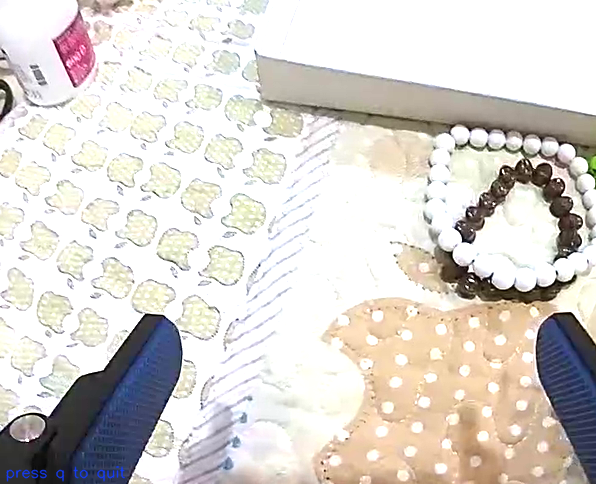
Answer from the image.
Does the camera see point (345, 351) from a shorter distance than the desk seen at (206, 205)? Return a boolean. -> True
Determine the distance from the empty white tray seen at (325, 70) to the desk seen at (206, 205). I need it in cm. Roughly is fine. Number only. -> 8
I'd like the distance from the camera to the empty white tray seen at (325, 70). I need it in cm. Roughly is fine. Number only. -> 23
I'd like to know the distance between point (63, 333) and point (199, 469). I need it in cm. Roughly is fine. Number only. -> 8
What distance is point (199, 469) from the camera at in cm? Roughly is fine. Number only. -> 19
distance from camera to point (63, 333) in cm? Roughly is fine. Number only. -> 21
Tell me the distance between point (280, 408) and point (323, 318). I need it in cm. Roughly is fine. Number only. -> 4
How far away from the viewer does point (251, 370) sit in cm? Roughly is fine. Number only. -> 21
